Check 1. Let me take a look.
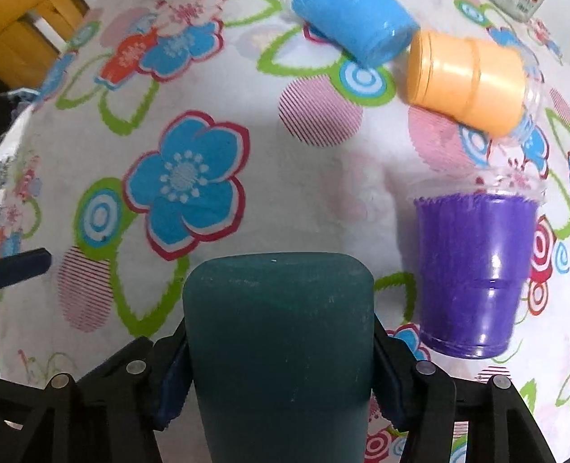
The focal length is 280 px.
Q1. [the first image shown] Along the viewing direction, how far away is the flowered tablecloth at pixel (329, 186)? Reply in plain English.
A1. 16 cm, roughly.

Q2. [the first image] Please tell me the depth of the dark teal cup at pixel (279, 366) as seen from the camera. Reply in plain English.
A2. The camera is 7 cm from the dark teal cup at pixel (279, 366).

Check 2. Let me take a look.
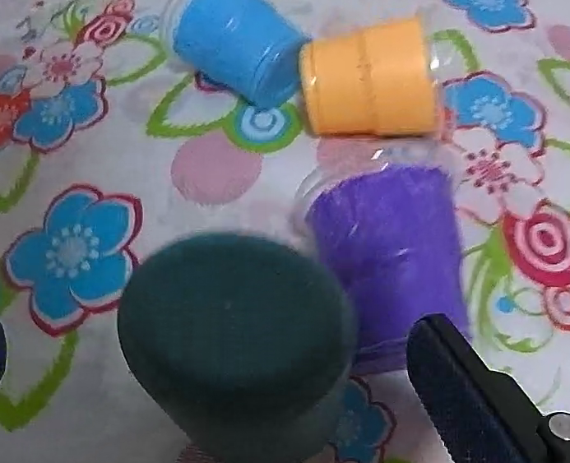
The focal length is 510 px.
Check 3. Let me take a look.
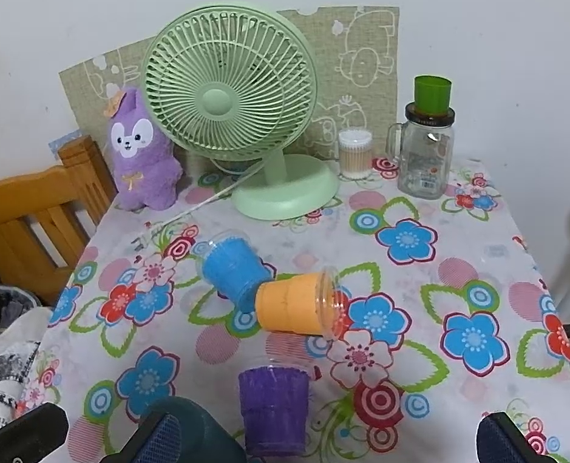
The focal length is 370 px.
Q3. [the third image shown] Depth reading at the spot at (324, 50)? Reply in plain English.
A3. Its depth is about 57 cm.

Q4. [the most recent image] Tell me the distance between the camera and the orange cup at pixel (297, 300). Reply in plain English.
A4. 37 cm from the camera.

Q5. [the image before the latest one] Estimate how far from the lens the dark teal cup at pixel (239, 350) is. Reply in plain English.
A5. It's roughly 12 cm from the lens.

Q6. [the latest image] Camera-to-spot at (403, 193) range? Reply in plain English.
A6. The camera is 58 cm from the spot at (403, 193).

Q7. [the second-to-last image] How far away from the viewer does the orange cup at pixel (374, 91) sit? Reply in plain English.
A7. 26 cm or so.

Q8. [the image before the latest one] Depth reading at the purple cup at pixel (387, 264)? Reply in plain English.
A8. Roughly 19 cm from the viewpoint.

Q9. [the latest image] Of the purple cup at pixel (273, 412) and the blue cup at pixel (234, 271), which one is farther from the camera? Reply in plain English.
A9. The blue cup is more distant.

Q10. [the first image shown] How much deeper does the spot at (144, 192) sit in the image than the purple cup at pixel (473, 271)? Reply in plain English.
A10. My estimate is 7 cm.

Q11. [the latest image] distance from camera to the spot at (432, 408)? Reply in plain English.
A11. I'd say 31 cm.

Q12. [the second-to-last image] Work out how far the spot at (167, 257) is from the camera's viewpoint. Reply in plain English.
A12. I'd estimate 13 cm.

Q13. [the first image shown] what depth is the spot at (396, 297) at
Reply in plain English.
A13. Somewhere near 15 cm.

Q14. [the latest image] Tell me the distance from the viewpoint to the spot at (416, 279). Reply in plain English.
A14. Somewhere near 44 cm.

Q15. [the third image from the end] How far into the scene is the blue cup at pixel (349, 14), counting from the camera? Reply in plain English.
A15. 13 cm from the camera.

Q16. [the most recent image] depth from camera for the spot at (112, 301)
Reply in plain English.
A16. Its depth is about 50 cm.

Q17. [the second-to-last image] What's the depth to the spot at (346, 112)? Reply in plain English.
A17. Approximately 27 cm.

